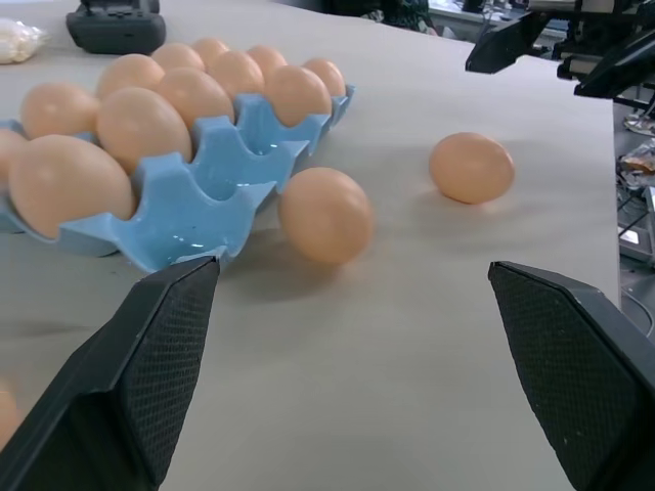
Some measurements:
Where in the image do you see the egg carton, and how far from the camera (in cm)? (220,169), 20.7 cm
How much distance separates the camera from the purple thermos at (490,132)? This photo doesn't show any purple thermos.
